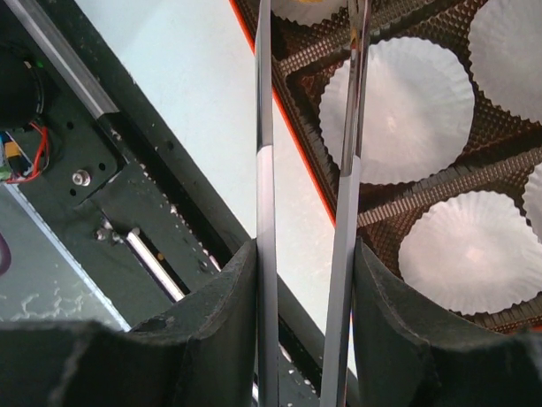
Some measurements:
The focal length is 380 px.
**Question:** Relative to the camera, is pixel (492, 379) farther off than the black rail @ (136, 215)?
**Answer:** Nope.

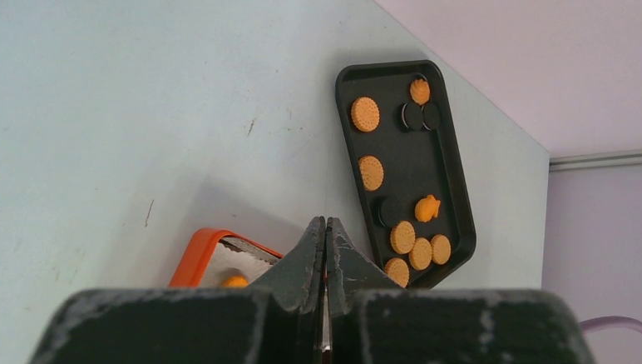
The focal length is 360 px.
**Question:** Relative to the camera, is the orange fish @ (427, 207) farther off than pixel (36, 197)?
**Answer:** Yep.

